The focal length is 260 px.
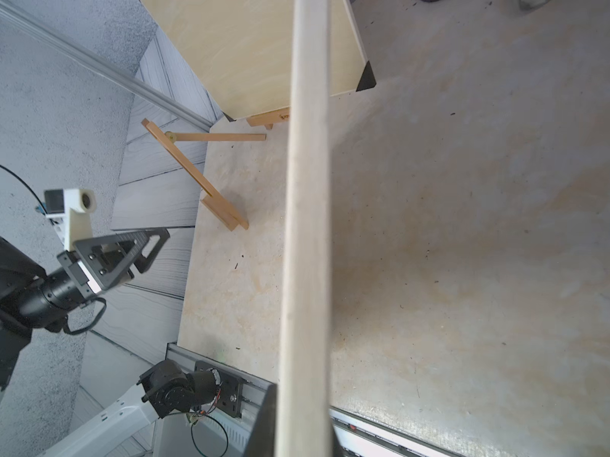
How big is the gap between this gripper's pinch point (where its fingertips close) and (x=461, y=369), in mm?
267

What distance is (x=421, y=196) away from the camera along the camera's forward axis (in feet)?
1.132

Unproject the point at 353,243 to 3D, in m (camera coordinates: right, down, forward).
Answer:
(0.073, 0.023, 0.399)

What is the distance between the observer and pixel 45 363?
0.662m

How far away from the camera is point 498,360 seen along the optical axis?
10.19 inches

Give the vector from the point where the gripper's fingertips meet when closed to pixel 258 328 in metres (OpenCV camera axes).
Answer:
(-0.093, 0.135, 0.417)

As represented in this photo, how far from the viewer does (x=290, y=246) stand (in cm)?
6.7

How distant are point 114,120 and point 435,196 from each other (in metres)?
0.911

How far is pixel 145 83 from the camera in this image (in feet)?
2.752

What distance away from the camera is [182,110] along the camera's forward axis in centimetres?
88.0

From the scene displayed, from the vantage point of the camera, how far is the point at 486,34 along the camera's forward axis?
0.334 meters

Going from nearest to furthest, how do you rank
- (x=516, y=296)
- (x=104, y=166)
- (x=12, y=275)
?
(x=516, y=296), (x=12, y=275), (x=104, y=166)

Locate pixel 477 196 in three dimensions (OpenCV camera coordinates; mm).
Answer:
(195, -33, 303)

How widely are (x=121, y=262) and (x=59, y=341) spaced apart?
2.095 ft

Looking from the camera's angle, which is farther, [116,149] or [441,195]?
[116,149]

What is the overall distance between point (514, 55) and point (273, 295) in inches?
18.46

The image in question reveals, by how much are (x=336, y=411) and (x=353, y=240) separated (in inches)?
9.13

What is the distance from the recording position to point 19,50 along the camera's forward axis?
2.080ft

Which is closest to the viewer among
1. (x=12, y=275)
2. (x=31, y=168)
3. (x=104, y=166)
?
(x=12, y=275)

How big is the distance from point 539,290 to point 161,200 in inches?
35.85

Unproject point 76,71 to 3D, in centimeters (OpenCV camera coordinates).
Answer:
(-64.3, -41.0, 71.3)

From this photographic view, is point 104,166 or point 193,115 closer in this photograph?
point 104,166

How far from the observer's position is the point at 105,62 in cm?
72.3

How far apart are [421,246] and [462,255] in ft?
0.151

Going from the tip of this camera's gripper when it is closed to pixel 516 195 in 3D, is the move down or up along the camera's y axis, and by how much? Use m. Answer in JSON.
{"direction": "up", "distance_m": 0.087}

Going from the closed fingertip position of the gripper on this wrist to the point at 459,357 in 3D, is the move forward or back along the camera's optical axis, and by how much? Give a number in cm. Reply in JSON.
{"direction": "forward", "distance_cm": 18.8}

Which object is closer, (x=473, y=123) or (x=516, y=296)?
(x=516, y=296)
